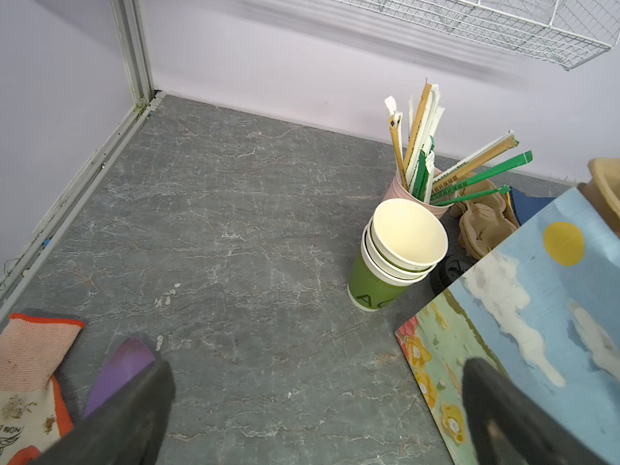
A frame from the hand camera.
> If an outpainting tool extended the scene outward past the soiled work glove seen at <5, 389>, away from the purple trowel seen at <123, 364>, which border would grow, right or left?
left
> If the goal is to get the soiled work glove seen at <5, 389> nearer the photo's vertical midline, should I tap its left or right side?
left
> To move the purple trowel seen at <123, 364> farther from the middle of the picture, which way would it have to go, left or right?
left
